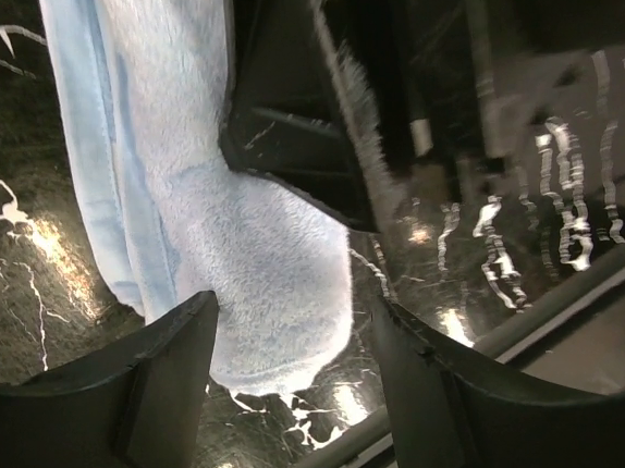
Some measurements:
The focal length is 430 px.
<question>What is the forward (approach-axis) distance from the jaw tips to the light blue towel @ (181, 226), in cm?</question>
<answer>3.3 centimeters</answer>
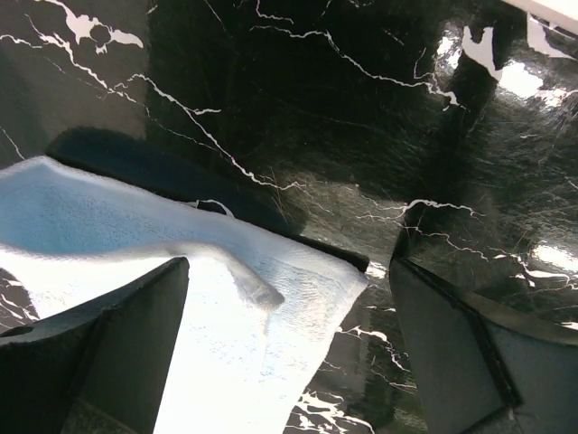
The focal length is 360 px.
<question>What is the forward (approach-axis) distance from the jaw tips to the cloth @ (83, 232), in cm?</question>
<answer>2.2 centimeters</answer>
